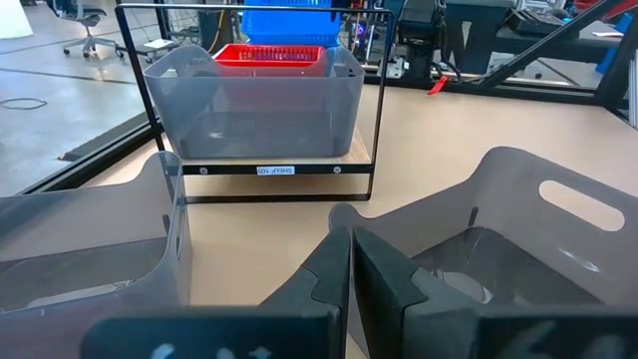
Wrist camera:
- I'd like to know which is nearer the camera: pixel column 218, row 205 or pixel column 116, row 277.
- pixel column 116, row 277
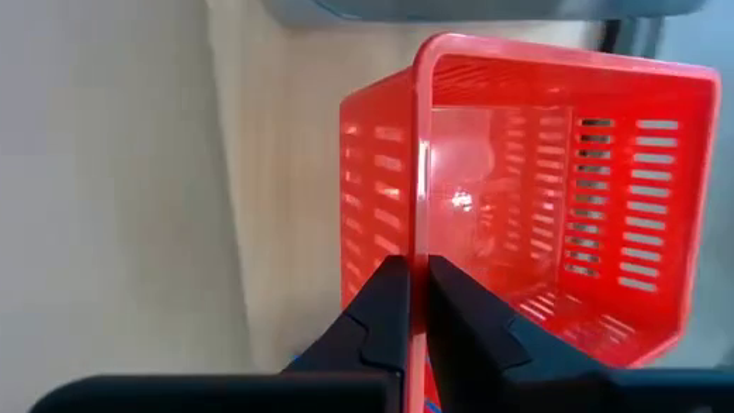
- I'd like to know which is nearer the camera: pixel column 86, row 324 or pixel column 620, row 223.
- pixel column 620, row 223
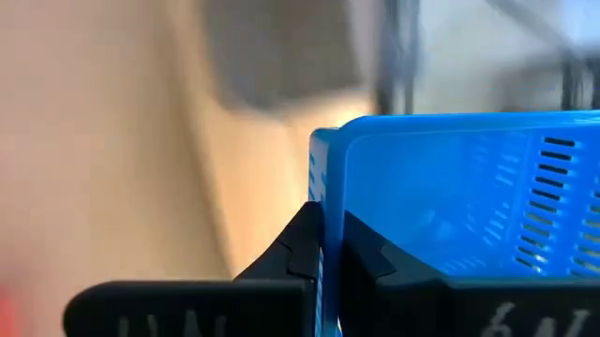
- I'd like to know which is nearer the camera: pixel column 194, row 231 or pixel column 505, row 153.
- pixel column 505, row 153
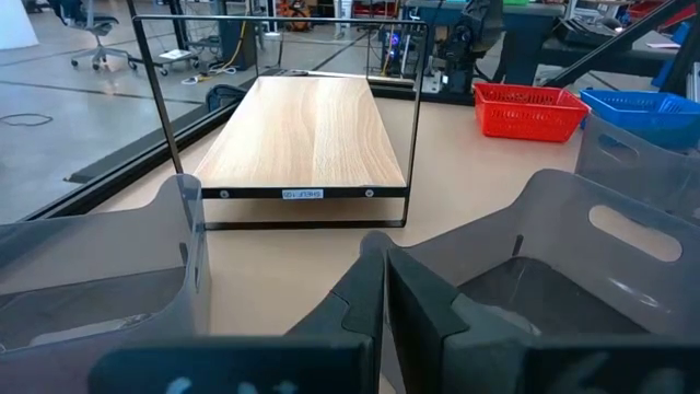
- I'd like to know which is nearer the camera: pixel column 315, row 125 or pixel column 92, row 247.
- pixel column 92, row 247
